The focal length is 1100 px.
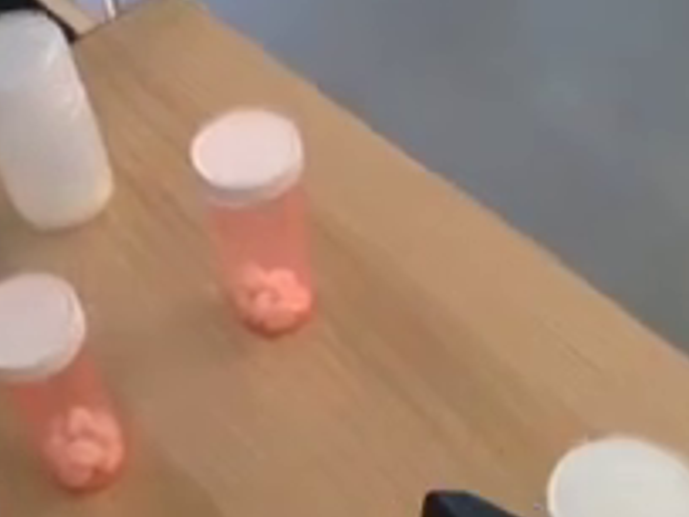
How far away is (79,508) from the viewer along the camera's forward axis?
0.27 metres

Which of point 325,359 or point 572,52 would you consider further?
point 572,52

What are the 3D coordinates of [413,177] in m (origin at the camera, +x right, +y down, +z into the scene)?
(0.019, -0.024, 0.343)

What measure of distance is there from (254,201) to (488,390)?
8.0cm

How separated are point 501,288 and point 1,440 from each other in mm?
144

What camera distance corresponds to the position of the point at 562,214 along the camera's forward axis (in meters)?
1.65

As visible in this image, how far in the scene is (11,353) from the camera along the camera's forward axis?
0.23 metres

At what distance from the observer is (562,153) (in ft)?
5.66

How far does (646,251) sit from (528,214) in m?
0.17

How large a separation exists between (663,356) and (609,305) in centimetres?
2.0

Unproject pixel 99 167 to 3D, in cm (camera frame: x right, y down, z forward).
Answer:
(-7.4, -2.8, 32.6)

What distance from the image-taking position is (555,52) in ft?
6.14

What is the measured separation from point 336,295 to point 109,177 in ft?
0.29

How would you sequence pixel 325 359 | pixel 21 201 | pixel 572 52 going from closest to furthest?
pixel 325 359
pixel 21 201
pixel 572 52

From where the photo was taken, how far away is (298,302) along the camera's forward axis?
303mm

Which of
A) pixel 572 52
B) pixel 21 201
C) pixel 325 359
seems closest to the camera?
pixel 325 359

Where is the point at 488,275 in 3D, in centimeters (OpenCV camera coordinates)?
(3.8, 0.5, 31.7)

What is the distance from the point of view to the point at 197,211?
0.34m

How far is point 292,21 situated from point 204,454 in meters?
1.77

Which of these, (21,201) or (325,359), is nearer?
(325,359)

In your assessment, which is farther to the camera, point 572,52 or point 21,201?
point 572,52

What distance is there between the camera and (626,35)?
1.88 m

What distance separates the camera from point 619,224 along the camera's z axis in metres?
1.63
